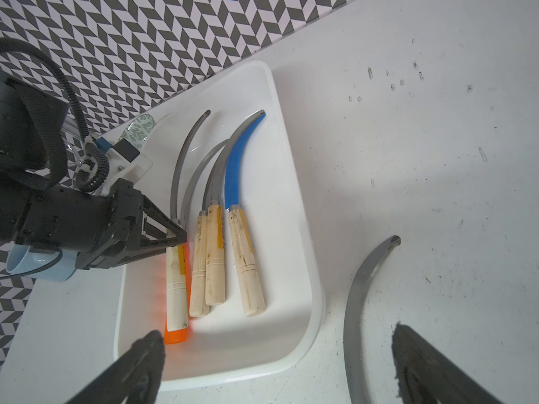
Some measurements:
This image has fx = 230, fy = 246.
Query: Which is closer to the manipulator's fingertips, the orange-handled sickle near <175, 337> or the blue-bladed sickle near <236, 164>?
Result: the orange-handled sickle
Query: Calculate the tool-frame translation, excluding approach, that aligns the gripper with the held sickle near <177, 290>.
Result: left by 11cm, then down by 13cm
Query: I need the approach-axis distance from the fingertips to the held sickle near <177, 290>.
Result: 16cm
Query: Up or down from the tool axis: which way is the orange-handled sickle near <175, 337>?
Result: down
